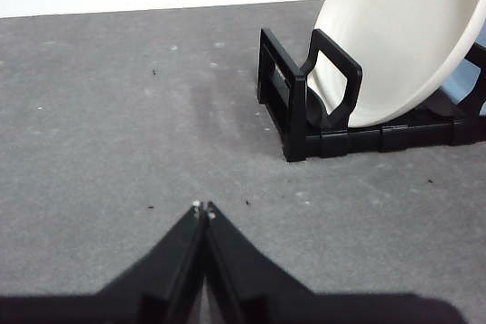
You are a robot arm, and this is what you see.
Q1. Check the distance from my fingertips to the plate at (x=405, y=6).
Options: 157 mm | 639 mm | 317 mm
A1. 317 mm

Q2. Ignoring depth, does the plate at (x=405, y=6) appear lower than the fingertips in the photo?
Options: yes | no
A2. no

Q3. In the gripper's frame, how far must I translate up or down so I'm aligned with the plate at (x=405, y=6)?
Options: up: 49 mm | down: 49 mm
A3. up: 49 mm

